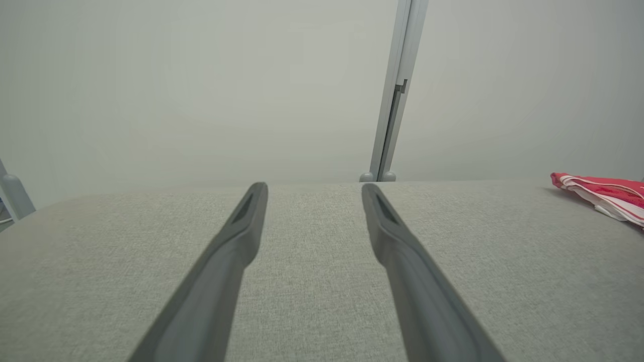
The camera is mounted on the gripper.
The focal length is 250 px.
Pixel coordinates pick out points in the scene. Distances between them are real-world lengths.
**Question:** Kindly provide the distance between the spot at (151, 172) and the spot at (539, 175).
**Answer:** I get 1.172 m.

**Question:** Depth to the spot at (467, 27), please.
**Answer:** The camera is 0.564 m from the spot at (467, 27).

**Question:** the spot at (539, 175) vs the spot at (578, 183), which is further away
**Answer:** The more distant is the spot at (539, 175).

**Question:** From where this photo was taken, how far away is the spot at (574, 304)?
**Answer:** Looks like 0.206 m.

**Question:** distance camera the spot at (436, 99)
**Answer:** 0.639 m, roughly.

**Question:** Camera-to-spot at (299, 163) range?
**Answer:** Its depth is about 0.670 m.

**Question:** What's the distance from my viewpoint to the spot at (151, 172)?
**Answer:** I'd estimate 0.633 m.

